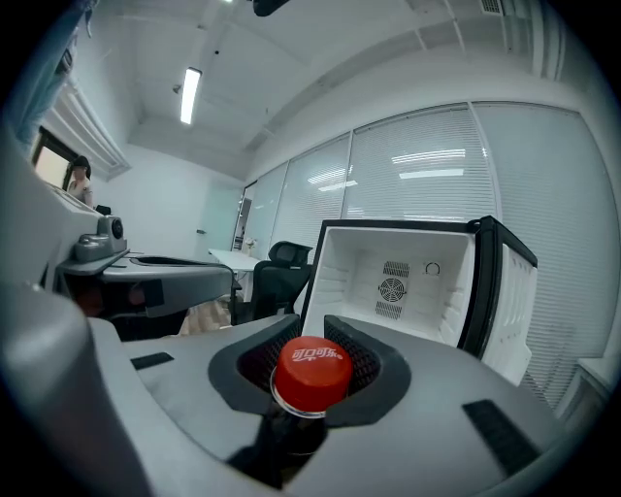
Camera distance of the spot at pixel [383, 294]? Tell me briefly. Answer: The spot at pixel [383, 294] has a depth from the camera of 46.3 cm.
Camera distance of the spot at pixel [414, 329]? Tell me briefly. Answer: The spot at pixel [414, 329] has a depth from the camera of 37.4 cm.
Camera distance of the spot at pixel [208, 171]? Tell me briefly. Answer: The spot at pixel [208, 171] has a depth from the camera of 264.6 cm.
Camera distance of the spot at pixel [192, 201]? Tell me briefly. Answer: The spot at pixel [192, 201] has a depth from the camera of 252.3 cm.
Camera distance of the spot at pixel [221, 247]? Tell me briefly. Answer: The spot at pixel [221, 247] has a depth from the camera of 303.8 cm.
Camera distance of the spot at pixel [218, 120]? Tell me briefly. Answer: The spot at pixel [218, 120] has a depth from the camera of 212.1 cm.
